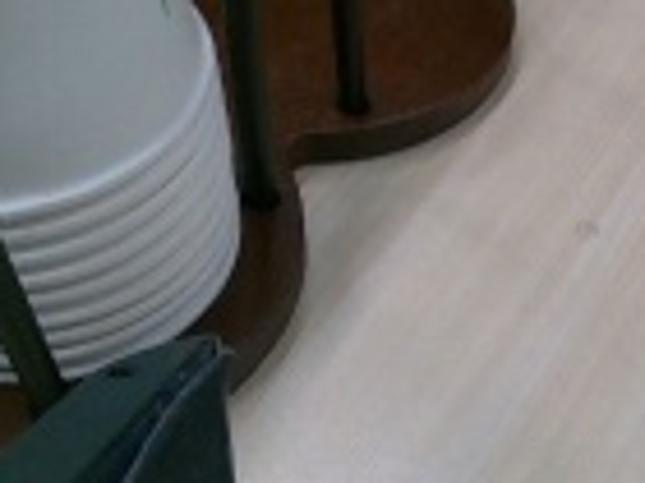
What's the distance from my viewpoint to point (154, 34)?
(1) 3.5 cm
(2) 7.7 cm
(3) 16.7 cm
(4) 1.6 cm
(3) 16.7 cm
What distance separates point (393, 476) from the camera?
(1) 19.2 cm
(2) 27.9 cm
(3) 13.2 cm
(1) 19.2 cm
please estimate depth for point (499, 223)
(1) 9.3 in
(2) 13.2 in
(1) 9.3 in
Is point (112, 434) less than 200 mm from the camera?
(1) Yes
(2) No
(1) Yes
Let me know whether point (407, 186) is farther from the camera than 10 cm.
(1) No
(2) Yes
(2) Yes
